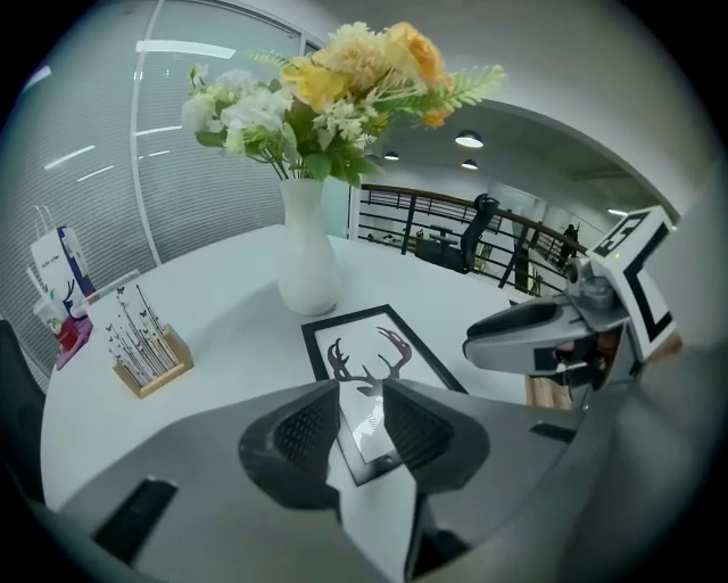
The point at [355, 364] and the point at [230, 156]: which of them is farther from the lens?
the point at [230, 156]
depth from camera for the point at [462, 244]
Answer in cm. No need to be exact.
141 cm
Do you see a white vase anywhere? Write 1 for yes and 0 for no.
1
